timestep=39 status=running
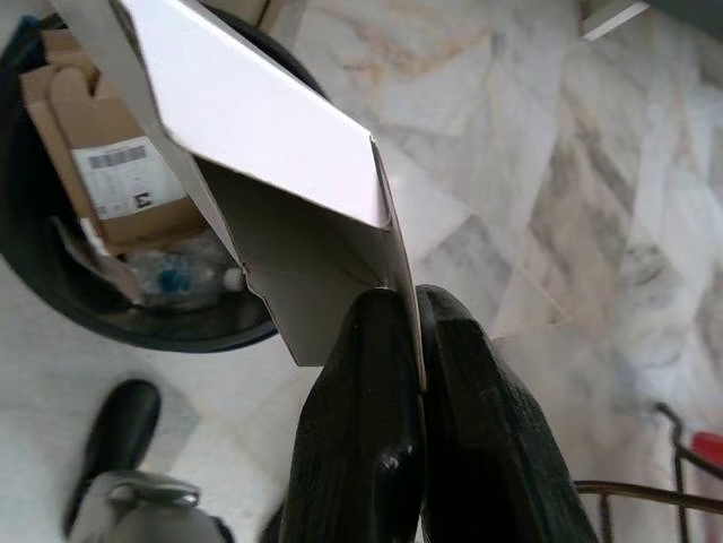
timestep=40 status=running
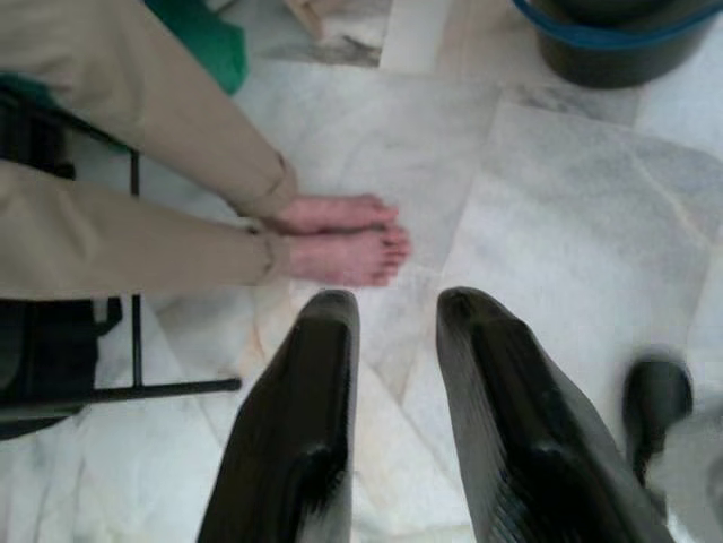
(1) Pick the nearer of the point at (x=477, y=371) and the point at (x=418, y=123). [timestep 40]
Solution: point at (x=477, y=371)
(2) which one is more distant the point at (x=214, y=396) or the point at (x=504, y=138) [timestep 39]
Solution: point at (x=504, y=138)
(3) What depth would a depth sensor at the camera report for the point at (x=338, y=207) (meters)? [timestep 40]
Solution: 0.763
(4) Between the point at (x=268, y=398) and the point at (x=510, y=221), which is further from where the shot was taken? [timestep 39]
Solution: point at (x=510, y=221)
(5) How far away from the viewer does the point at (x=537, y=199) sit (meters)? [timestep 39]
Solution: 0.942
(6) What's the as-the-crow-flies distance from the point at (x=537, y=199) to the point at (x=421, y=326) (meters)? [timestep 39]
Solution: 0.947
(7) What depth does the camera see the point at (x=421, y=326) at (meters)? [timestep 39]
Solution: 0.074
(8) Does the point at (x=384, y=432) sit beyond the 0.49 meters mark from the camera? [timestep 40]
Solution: Yes.
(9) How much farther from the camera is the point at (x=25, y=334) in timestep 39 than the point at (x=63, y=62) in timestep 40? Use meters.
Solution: 0.133
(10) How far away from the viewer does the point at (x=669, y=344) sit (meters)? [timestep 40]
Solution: 0.595
